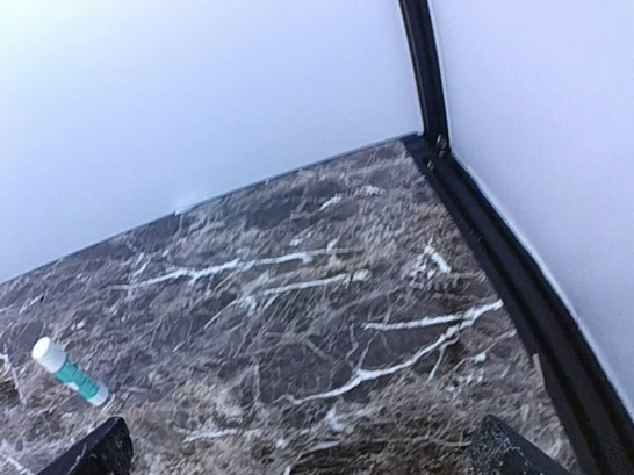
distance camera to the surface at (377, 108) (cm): 53.2
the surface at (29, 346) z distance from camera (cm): 42.4
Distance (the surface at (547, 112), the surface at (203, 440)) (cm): 37.7
